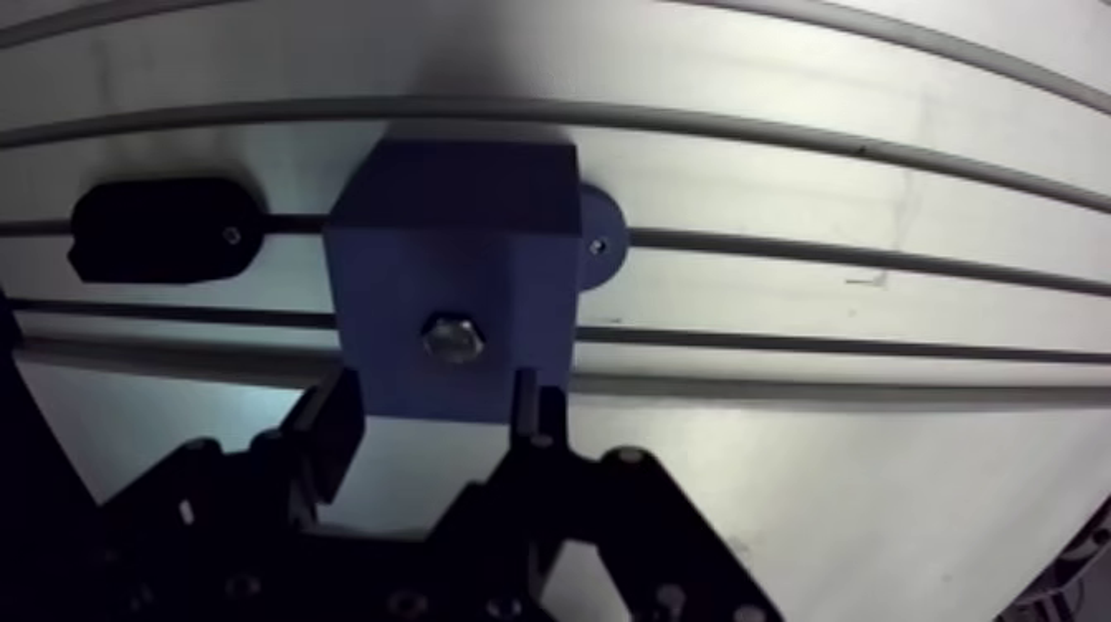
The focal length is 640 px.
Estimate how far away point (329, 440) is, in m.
0.147
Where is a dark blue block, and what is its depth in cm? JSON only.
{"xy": [453, 232], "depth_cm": 17.3}
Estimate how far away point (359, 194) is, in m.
0.187
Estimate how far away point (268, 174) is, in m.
0.233
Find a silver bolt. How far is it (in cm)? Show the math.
Pixel: (453, 341)
Opposite edges: (424, 339), (483, 339)
Size in pixels = 483 - 424 = 59 px
Physical size ~ 1.8 cm
Distance = focal length * physical size / size in pixels = 640 * 1.8 / 59 = 19.5 cm
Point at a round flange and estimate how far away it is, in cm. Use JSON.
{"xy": [604, 219], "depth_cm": 23.6}
